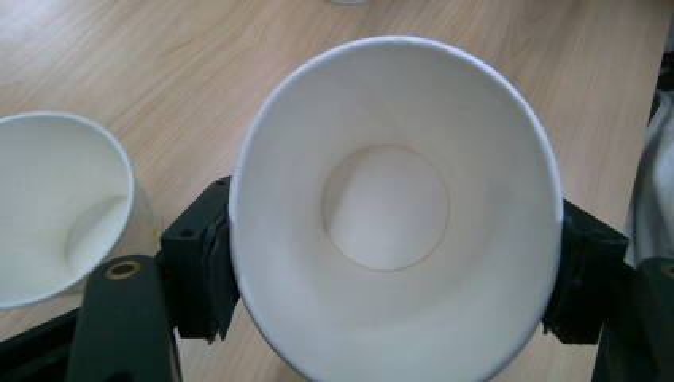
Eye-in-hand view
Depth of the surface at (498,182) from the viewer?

around 3.5 inches

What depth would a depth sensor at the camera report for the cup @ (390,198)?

around 4.9 inches

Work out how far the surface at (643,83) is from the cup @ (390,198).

around 12.9 inches

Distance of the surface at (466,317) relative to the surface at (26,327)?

around 8.5 inches

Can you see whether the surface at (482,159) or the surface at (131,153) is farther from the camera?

the surface at (131,153)

